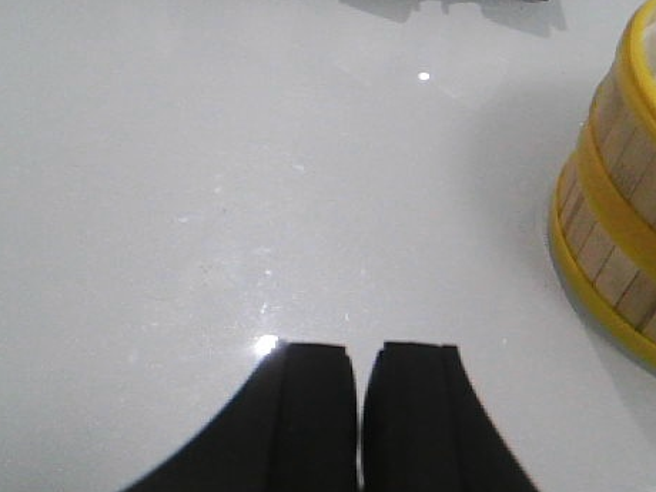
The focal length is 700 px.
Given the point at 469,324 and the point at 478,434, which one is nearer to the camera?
the point at 478,434

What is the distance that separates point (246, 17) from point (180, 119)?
132 millimetres

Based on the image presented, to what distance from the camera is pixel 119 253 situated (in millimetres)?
402

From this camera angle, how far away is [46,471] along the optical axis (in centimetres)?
32.3

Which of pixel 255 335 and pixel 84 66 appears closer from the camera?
pixel 255 335

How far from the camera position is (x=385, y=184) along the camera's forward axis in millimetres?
453

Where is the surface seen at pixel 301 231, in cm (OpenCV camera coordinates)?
(-1.6, -0.9, 42.2)

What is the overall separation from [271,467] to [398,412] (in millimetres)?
20

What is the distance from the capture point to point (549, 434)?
1.142 feet

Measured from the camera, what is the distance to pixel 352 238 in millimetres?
421

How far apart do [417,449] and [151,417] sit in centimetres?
27.9

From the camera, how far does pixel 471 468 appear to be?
8.3 cm

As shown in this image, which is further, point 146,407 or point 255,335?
point 255,335

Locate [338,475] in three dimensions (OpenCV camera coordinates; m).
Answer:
(0.001, 0.027, 0.082)

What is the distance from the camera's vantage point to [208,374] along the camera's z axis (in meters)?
0.36

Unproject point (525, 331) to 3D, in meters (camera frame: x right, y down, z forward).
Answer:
(0.110, 0.048, 0.386)

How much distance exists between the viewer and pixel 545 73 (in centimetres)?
54.2

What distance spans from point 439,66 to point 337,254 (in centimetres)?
20.9

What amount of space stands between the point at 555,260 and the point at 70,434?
28.1 centimetres

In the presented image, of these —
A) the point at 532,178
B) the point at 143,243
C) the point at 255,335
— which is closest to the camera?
the point at 255,335

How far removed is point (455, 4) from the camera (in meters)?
0.59

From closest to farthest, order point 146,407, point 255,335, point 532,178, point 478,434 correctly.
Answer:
point 478,434, point 146,407, point 255,335, point 532,178

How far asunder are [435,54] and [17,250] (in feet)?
1.10
